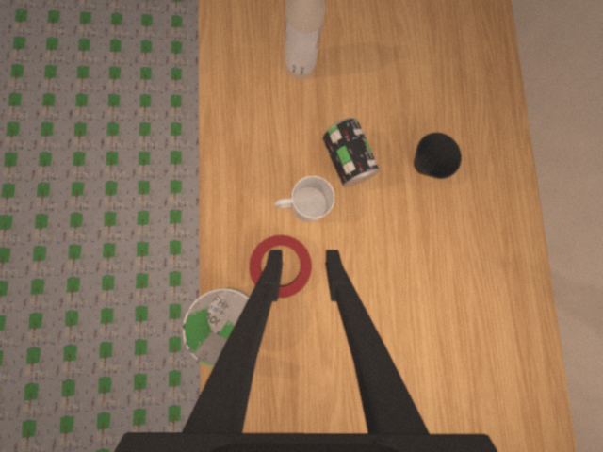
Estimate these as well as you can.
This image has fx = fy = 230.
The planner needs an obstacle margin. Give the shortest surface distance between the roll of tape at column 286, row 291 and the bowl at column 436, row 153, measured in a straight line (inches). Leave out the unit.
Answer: 11
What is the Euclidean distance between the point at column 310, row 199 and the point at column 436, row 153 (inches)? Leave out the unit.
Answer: 11
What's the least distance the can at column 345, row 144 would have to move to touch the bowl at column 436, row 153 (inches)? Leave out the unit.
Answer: 3
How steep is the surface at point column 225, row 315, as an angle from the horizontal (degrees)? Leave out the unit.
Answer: 0
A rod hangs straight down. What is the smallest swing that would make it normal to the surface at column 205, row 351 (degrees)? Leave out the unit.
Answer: 82
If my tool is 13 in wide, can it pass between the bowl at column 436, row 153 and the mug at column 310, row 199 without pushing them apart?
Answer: No
